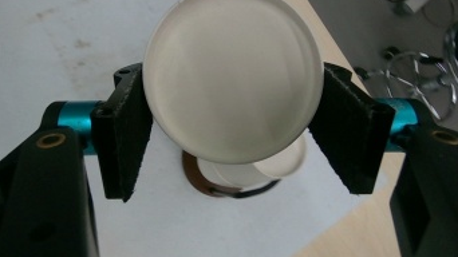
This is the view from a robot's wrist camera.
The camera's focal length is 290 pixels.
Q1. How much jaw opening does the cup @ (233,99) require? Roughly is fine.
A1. Somewhere near 6 cm.

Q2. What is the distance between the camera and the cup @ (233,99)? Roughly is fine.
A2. That's 10 cm.

